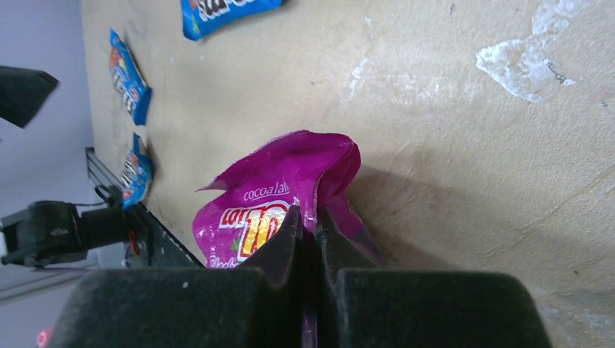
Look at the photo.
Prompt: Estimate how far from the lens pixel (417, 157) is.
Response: 16.5 centimeters

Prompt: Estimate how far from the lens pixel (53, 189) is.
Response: 68.7 centimeters

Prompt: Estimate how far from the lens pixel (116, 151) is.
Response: 55.7 centimeters

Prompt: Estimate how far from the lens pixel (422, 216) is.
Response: 16.8 centimeters

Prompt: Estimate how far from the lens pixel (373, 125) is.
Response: 18.1 centimeters

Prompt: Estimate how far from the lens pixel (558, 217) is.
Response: 12.6 centimeters

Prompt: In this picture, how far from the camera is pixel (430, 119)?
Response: 15.7 centimeters

